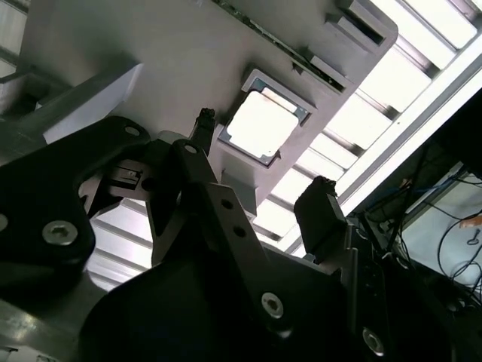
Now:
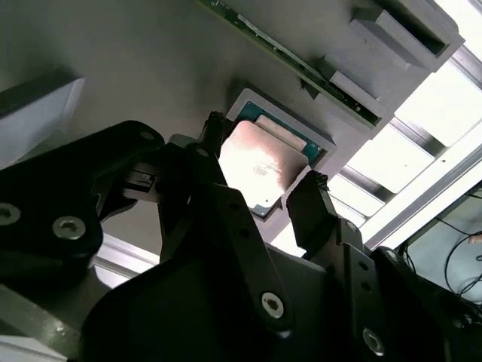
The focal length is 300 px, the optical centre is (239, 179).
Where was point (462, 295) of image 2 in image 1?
[455, 278]
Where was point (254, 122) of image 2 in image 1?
[261, 92]
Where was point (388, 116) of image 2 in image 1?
[352, 87]
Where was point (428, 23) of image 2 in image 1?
[371, 24]
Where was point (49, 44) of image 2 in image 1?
[120, 40]
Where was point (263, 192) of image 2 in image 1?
[266, 145]
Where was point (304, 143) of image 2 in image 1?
[295, 107]
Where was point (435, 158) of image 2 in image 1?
[392, 121]
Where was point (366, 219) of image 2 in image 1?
[344, 171]
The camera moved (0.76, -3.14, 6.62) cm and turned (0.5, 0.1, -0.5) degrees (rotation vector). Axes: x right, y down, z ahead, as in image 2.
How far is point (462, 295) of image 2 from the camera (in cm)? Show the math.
In image 1: (455, 278)
Lens distortion: small
Corrected for the turn = (455, 278) rotated by (-0.5, -0.1, 0.5) degrees = (454, 283)
Disparity in y = 283 − 295 = -12 px
Pixels from centre = 283 − 179 = 104 px
Depth = (focal length × move down − pixels from centre × move ahead) / disparity = (300 × (-3.14) − 104 × 6.62) / (-12) = (-942 − 688.48) / (-12) = -1630.48 / (-12) = 135.9 cm
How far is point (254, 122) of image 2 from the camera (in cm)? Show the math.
In image 1: (261, 92)
Lens distortion: small
Corrected for the turn = (261, 92) rotated by (-0.5, -0.1, 0.5) degrees = (261, 95)
Disparity in y = 95 − 122 = -27 px
Pixels from centre = 95 − 179 = -84 px
Depth = (focal length × move down − pixels from centre × move ahead) / disparity = (300 × (-3.14) − (-84) × 6.62) / (-27) = (-942 − (-556.08)) / (-27) = -385.92 / (-27) = 14.3 cm
